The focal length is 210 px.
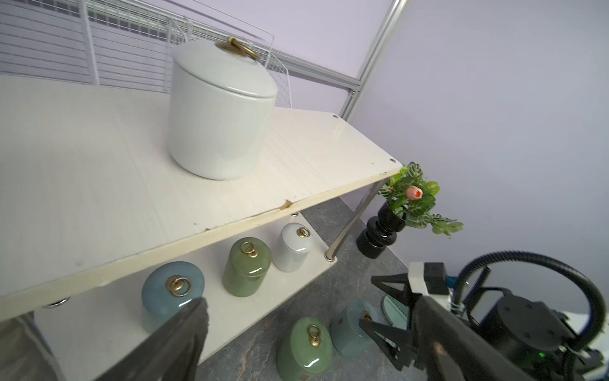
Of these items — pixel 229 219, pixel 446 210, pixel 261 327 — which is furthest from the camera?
pixel 446 210

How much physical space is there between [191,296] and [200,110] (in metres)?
0.26

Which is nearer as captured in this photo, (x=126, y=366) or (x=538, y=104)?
(x=126, y=366)

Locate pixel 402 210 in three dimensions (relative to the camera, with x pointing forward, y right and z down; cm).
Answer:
(62.1, 27.5, 6.0)

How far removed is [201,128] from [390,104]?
0.78 meters

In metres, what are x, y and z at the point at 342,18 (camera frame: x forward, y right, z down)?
(0.613, 0.101, -0.455)

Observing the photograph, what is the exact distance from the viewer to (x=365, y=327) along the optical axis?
315 mm

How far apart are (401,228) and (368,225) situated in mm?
103

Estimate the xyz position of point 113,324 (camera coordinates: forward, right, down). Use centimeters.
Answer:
(30.2, -27.4, 18.1)

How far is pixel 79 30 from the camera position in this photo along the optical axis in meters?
0.34

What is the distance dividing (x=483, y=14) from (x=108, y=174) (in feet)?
2.88

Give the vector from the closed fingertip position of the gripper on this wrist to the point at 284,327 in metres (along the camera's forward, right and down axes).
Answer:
(0.356, -0.048, 0.225)

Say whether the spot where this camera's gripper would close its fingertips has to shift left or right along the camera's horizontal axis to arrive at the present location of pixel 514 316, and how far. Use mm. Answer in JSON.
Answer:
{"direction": "right", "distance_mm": 234}

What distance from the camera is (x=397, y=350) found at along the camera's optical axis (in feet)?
0.95

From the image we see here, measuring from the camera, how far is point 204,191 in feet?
0.54

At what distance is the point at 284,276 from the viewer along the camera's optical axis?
463 mm

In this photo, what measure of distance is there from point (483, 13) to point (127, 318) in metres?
1.01

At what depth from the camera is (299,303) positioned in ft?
1.65

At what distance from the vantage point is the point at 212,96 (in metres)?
0.14

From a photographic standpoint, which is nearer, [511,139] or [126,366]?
[126,366]

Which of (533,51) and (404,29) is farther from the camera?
(404,29)

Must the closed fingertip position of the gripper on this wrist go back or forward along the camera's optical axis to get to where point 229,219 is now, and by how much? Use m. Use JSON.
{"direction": "forward", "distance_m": 0.060}

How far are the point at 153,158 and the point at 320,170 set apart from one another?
0.552 ft

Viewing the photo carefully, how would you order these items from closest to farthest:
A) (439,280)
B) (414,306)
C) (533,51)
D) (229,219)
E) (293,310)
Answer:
(229,219) → (439,280) → (414,306) → (293,310) → (533,51)

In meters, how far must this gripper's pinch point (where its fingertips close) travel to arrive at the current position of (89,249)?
0.11

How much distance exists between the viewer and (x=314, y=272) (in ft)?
1.65

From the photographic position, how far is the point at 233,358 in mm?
379
